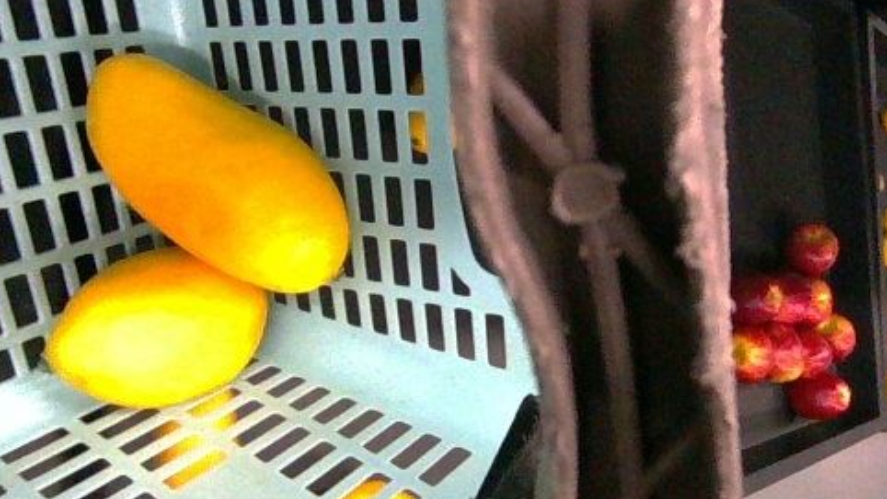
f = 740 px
**Does the mango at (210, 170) measure over 3 centimetres across? Write 1 for yes and 0 for no.**
1

**Which direction must the mango be moved, horizontally, to be centred in the photograph?**
right

